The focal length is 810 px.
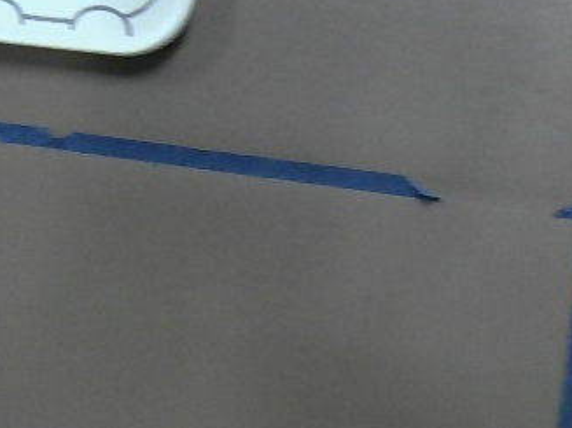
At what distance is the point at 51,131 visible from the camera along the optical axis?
408 millimetres

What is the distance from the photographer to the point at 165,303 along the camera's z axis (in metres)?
0.398

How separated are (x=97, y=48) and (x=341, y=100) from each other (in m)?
0.121

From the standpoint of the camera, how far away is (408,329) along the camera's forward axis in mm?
384

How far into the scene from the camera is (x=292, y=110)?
39.4cm

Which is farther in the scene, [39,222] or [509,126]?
[39,222]

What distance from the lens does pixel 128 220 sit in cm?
40.2

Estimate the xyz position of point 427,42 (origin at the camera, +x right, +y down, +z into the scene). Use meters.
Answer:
(0.067, -0.081, 0.388)

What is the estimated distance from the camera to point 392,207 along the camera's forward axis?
38.7cm

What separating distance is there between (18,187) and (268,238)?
12.9cm

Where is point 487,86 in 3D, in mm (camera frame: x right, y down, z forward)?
(95, -60, 384)

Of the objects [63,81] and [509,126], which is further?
[63,81]

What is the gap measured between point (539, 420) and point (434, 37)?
7.41 inches

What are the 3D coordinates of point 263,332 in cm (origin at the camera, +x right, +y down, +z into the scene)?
(-1.1, 5.8, 39.2)

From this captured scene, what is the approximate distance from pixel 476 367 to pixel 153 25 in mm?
228

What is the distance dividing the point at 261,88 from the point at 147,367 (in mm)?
148

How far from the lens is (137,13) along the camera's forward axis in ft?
1.325

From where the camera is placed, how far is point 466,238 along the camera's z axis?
15.05 inches

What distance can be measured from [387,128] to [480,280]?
0.278 ft

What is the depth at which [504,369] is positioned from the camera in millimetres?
378
